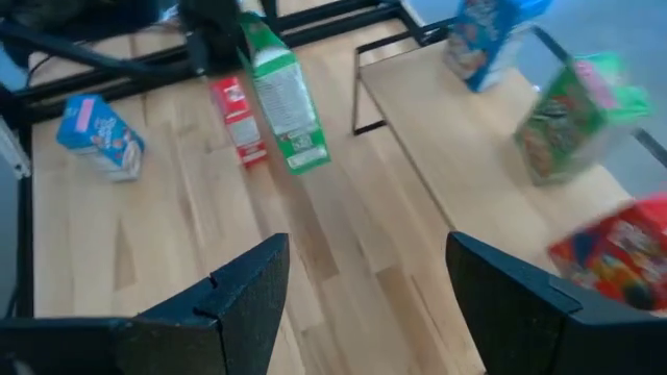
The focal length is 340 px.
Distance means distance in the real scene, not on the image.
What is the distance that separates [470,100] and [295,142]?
26.8 cm

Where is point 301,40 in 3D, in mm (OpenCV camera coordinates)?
(-77, -299, 677)

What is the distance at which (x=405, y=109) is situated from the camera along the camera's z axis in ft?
1.392

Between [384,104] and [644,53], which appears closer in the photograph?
[384,104]

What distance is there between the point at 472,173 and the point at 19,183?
693mm

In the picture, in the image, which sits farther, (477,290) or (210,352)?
(477,290)

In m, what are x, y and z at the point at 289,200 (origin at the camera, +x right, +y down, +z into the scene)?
(-0.080, 0.019, 0.531)

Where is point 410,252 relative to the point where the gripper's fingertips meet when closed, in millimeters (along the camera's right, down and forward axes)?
(92, 75, 384)

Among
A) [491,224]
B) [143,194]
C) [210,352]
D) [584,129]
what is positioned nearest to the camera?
[210,352]

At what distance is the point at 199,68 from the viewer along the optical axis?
622mm

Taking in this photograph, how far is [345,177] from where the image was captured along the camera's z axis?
54.9 cm

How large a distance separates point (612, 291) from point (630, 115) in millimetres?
144

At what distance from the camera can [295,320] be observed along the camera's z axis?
0.453 m

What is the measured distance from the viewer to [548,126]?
34.0 cm

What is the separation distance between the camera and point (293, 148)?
274mm

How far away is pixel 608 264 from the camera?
0.270 metres

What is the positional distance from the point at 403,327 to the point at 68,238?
1.673 ft

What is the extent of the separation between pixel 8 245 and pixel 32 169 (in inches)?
5.19

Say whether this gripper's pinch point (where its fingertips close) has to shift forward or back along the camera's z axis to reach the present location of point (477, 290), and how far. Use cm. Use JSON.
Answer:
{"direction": "back", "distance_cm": 2.4}

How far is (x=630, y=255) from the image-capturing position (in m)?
0.251

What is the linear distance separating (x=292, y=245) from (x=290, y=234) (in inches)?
0.66

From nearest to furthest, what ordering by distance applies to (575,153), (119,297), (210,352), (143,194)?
(210,352) < (575,153) < (119,297) < (143,194)

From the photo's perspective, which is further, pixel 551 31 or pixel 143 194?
pixel 551 31

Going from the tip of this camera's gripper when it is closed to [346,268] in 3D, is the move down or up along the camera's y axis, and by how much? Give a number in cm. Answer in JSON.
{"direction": "down", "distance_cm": 9.5}

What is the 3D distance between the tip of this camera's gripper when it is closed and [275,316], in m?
0.037

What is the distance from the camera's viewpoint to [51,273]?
480 millimetres

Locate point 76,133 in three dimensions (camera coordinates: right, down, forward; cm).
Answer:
(-34.5, -7.2, 43.7)
